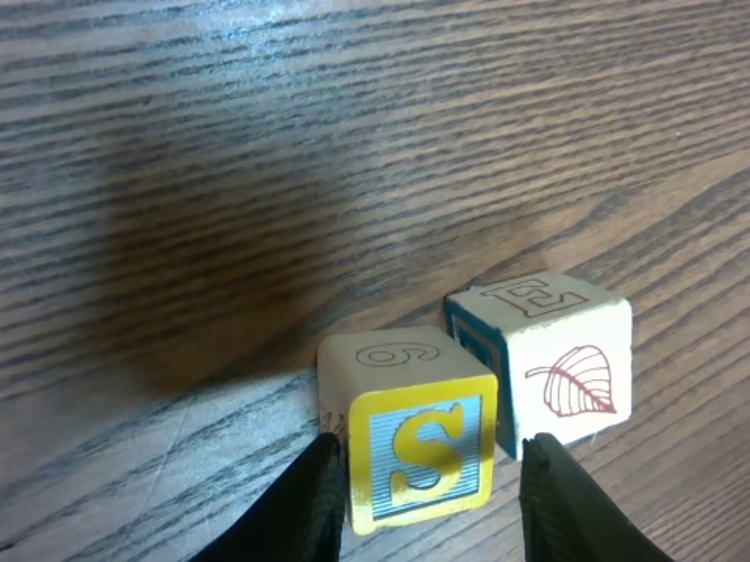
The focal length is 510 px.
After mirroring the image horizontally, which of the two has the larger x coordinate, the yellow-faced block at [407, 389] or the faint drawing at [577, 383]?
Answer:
the yellow-faced block
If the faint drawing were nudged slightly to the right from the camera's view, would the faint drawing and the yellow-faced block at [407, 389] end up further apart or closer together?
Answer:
further apart
